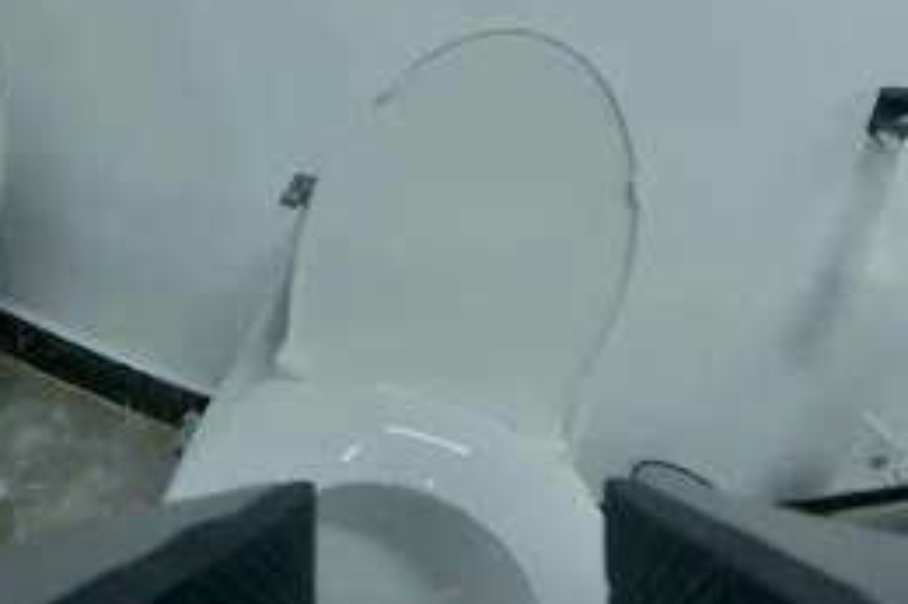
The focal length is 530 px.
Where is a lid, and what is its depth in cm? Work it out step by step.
Pixel: (466, 246)
Edge pixels: (317, 181), (630, 255)
Size in the image = √((630 − 317)² + (255 − 181)²) = 322 px
Real size ≈ 34.1 cm
Depth = focal length × real size ÷ size in the image = 530 × 34.1 ÷ 322 = 56.1 cm
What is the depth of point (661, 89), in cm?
82.5
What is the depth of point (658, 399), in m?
0.96
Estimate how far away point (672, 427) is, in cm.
97.9
